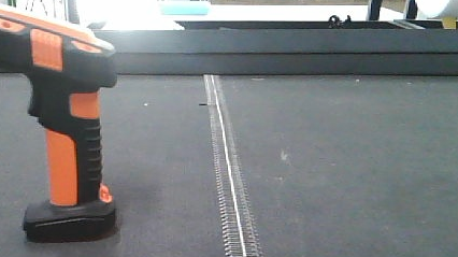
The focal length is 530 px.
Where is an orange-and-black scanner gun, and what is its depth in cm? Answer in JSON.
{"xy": [65, 60], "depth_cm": 35.3}
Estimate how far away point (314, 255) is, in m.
0.412
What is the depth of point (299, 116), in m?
0.739
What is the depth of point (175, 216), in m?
0.472
